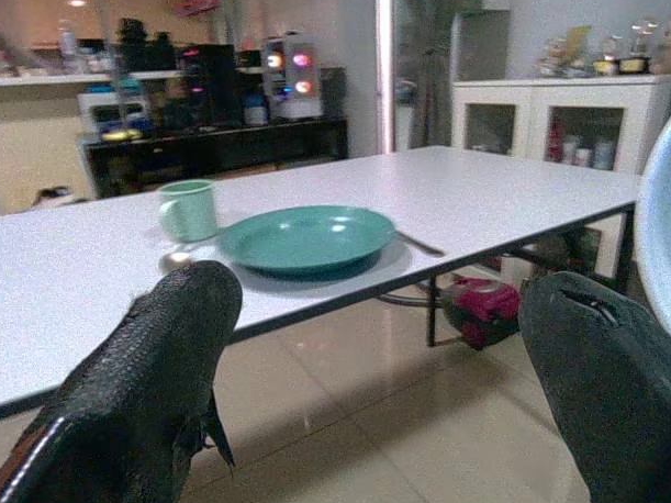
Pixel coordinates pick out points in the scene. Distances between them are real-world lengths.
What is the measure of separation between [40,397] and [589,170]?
38.07 inches

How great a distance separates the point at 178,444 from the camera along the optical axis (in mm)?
67

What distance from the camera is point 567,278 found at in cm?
8.6

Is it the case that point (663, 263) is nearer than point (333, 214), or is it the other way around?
point (663, 263)

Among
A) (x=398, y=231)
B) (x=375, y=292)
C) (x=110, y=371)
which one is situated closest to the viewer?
(x=110, y=371)

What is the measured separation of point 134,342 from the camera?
65mm

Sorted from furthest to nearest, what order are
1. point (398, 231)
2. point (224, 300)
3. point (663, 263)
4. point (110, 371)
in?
point (398, 231) → point (663, 263) → point (224, 300) → point (110, 371)

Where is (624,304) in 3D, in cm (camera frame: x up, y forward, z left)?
(-0.9, 7.3, -4.8)

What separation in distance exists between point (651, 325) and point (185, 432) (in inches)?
2.88

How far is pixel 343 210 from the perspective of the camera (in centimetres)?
64.9

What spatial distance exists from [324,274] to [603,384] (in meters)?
0.423

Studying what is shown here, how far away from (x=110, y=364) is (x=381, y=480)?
1047 mm

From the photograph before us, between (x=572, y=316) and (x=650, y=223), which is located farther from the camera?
(x=650, y=223)

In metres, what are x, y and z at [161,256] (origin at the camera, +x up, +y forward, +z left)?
(-0.006, 0.574, 0.221)

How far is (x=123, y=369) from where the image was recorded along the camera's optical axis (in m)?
0.062

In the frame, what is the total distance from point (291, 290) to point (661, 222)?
34.2 cm

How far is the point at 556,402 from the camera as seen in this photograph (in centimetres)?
8.4

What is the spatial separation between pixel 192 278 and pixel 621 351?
0.073 meters

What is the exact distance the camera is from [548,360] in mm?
84

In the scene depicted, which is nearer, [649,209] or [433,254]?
[649,209]

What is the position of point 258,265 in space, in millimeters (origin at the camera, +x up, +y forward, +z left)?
(-15, 487, 83)

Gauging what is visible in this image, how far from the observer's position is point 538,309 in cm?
8.9

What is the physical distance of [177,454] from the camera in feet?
0.221
